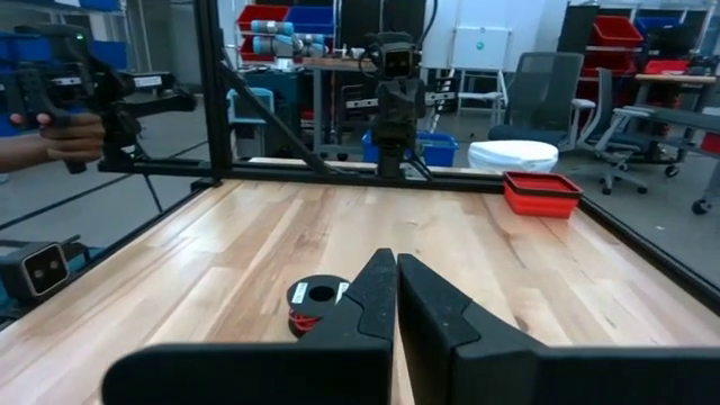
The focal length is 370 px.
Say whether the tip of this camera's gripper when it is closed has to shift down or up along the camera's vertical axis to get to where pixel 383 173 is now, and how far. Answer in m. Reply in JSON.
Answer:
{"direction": "up", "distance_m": 0.083}

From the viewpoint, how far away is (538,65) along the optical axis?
2839 millimetres

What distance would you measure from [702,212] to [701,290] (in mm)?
3189

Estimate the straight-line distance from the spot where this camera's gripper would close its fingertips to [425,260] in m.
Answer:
0.388

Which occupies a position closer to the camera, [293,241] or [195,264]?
[195,264]

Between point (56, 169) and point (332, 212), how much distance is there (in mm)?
3671

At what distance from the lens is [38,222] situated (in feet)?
7.308

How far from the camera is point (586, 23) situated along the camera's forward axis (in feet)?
13.185

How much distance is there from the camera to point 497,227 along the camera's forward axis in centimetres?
59.2

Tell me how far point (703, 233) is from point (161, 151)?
4.638 m

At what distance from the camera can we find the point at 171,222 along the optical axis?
571 mm

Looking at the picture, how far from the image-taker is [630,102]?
3.622 meters

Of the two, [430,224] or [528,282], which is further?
[430,224]

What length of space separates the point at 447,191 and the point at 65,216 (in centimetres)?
259.9

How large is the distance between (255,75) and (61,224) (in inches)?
59.72

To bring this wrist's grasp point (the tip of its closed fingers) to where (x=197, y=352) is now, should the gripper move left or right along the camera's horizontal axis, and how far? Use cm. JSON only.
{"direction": "left", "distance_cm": 2.6}

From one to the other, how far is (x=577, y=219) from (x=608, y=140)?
10.009ft

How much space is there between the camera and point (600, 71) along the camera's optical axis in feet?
10.290

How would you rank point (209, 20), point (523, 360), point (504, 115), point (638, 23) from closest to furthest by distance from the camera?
point (523, 360) < point (209, 20) < point (504, 115) < point (638, 23)

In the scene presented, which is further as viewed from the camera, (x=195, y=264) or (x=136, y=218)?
(x=136, y=218)

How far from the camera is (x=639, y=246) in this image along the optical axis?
52.6cm

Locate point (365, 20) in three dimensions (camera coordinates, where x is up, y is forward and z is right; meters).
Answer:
(2.080, 4.103, 0.035)

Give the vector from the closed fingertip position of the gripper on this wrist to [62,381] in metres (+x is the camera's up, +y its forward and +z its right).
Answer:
(-0.123, 0.179, -0.250)

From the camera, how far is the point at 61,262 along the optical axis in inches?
15.53

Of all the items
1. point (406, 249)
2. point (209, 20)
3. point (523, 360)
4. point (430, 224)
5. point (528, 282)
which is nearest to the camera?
point (523, 360)

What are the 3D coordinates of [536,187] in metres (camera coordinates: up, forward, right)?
(0.033, 0.701, 0.337)

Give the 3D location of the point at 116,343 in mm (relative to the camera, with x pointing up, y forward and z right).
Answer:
(-127, 328, -223)
